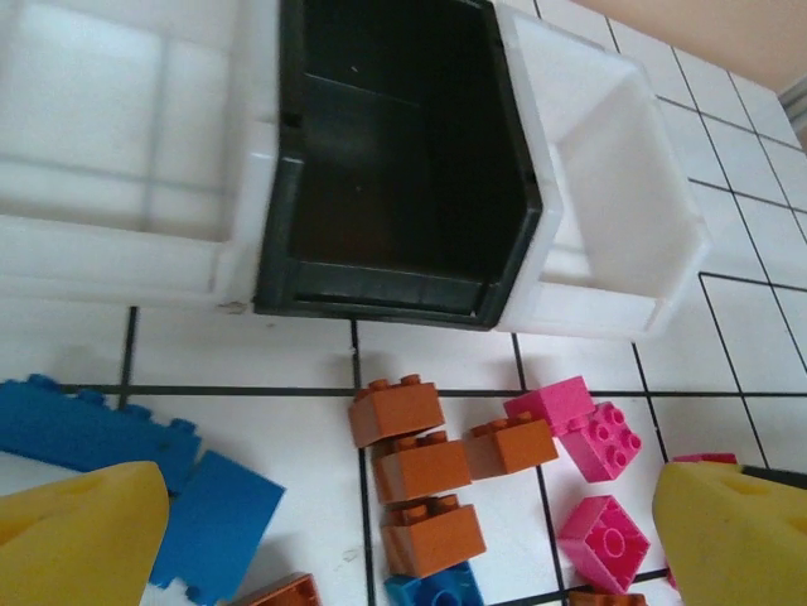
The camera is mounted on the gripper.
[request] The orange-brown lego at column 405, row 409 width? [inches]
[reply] 0.9 in
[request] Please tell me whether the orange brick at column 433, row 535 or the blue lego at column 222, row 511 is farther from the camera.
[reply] The orange brick
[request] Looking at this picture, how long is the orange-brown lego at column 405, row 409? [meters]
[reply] 0.041 m
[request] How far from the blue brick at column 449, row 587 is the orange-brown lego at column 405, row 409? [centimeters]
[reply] 7.3 cm
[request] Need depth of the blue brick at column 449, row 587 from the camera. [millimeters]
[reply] 202 mm
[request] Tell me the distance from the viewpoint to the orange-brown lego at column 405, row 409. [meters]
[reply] 0.213 m
